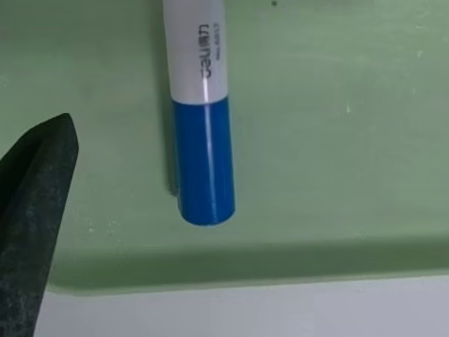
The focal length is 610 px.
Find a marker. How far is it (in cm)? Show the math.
Pixel: (198, 39)
Edges: (164, 19), (223, 14)
Size in pixels = sqrt((223 - 164)^2 + (19 - 14)^2) = 59 px
Physical size ≈ 1.5 cm
Depth = focal length * physical size / size in pixels = 610 * 1.5 / 59 = 15.5 cm
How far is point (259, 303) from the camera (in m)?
0.21
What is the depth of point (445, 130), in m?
0.19
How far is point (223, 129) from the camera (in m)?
0.17
